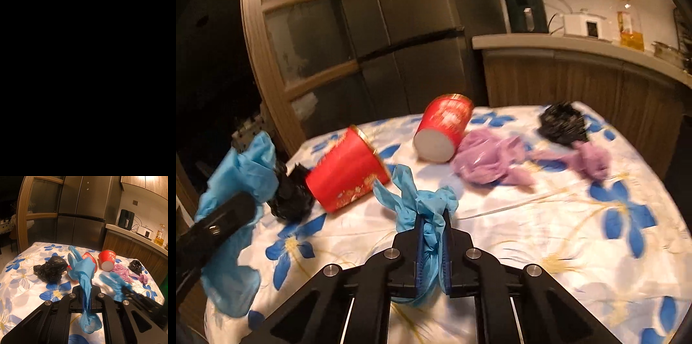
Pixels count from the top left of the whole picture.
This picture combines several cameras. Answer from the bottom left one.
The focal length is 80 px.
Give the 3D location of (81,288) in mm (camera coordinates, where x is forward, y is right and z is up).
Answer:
(90, -3, -33)

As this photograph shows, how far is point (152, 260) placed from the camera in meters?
0.693

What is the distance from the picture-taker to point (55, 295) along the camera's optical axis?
0.184 metres

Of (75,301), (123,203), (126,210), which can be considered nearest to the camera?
(75,301)

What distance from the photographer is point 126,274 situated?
0.276 meters

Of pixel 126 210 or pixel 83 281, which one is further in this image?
pixel 126 210

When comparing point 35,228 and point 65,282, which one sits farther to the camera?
point 35,228

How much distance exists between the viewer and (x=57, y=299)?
17.4 centimetres

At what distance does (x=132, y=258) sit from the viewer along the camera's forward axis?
2.728ft

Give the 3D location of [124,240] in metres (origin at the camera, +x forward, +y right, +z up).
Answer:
(0.814, 0.468, 0.223)

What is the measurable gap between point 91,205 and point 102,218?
197 mm

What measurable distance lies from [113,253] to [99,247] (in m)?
0.641

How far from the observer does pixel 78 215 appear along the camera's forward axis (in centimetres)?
85.6

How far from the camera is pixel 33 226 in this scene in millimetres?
883

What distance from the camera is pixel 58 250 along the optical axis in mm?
397

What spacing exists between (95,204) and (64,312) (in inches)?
35.99
